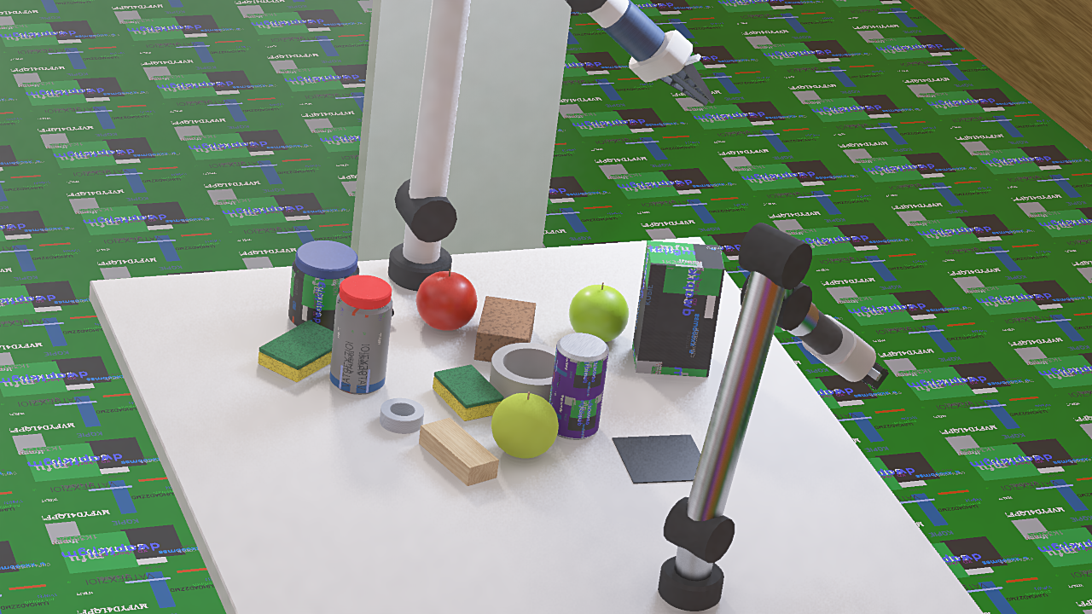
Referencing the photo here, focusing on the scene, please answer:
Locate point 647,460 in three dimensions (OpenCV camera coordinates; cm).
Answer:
(12.7, 19.1, 418.7)

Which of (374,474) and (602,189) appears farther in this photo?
(602,189)

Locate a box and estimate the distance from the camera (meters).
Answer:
[503,326], 4.358 meters

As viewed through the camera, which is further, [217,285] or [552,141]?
[552,141]

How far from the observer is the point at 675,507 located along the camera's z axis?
12.755 ft

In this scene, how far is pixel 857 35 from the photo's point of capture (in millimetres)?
7573

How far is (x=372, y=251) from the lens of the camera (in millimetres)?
6132

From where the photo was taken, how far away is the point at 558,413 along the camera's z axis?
13.775 ft

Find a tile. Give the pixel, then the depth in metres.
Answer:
(659, 458), 4.193 metres

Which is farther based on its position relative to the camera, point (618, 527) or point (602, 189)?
point (602, 189)

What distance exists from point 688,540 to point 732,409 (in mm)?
168

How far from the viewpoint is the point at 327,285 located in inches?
170.43

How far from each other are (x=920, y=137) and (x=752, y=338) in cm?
343.2

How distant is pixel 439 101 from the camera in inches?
172.31

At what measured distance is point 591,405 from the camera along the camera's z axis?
4190 millimetres

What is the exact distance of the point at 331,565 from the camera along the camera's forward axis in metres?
3.913

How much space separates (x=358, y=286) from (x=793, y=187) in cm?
278.5

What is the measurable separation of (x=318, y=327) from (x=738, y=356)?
0.743 metres

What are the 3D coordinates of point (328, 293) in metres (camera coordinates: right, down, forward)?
(-0.281, -0.017, 4.336)
